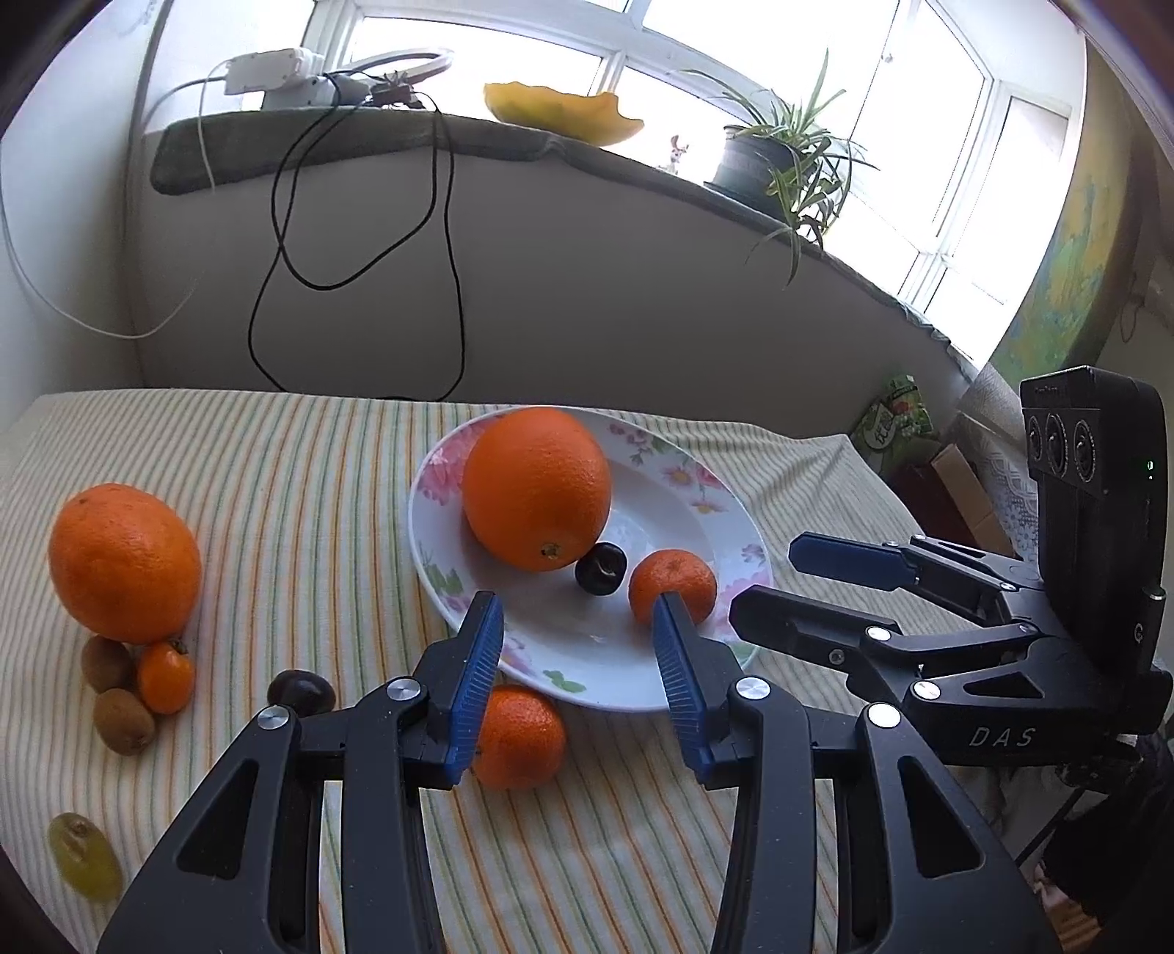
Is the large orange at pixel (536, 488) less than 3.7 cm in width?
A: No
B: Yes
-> A
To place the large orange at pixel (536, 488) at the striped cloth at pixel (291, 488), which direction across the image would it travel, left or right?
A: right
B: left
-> B
